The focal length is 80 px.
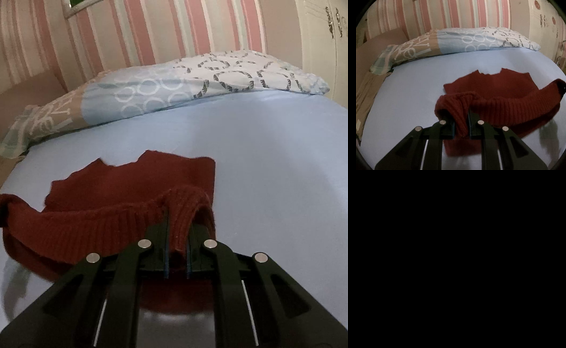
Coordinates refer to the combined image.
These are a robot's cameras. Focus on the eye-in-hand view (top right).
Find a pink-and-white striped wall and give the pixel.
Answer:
(448, 14)

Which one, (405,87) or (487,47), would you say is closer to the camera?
(405,87)

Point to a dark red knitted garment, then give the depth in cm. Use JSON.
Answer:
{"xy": [493, 83], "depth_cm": 30.4}

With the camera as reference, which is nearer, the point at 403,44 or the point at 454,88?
the point at 454,88

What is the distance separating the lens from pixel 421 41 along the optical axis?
0.561 meters

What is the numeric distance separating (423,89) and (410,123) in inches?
6.76

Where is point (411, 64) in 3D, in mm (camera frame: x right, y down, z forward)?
(-430, -183, 581)

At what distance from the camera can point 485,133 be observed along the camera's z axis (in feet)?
0.201

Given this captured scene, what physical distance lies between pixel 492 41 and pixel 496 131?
2.217 ft

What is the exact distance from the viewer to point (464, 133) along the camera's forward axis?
0.292 ft

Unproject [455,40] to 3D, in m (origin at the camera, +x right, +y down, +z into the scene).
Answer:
(-0.041, -0.350, 0.553)

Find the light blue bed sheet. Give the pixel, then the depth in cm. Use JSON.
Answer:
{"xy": [411, 85], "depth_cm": 38.2}

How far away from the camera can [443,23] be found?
1112mm

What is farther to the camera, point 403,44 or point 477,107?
point 403,44

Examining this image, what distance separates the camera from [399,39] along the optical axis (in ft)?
3.153

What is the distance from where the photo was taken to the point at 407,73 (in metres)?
0.488

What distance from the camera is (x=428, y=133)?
0.065 metres

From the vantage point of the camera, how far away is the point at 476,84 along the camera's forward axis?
310mm

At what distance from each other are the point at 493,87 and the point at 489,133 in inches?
9.90

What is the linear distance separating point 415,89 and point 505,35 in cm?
90.4
